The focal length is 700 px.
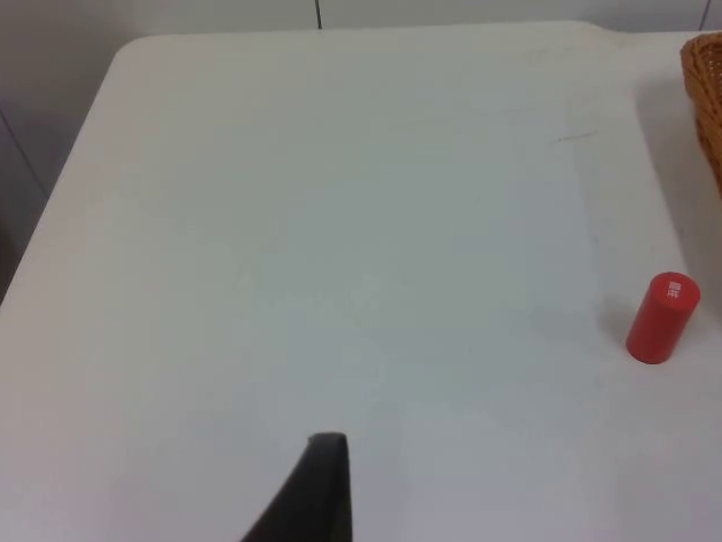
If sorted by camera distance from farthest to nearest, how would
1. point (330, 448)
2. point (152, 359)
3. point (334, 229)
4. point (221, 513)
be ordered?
point (334, 229), point (152, 359), point (221, 513), point (330, 448)

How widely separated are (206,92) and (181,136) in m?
0.071

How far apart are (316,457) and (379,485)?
0.289 meters

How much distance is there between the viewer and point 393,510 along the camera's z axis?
0.399 m

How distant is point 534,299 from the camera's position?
19.65 inches

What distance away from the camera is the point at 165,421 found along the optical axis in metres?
0.444

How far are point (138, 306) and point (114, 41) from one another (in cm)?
39.1

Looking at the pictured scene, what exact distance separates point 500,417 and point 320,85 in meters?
0.393

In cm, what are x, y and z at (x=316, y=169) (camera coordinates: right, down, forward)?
(-3.8, -8.8, 60.5)

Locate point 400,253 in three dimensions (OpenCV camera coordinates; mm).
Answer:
(30, -13, 534)

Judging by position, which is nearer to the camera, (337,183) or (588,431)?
(588,431)

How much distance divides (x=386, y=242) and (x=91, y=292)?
22.2cm

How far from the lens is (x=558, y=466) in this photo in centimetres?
41.4

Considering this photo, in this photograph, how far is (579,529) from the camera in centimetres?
38.8

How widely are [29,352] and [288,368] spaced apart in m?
0.179

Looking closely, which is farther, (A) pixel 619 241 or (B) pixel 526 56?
(B) pixel 526 56

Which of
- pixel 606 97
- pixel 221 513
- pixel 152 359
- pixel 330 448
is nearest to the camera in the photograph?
pixel 330 448

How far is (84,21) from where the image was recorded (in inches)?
29.60

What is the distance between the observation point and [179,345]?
484 millimetres

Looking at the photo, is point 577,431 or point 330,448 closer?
point 330,448

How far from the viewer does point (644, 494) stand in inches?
15.77

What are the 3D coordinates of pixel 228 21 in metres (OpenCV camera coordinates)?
(-0.139, -0.263, 0.753)

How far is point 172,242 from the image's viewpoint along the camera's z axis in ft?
1.809
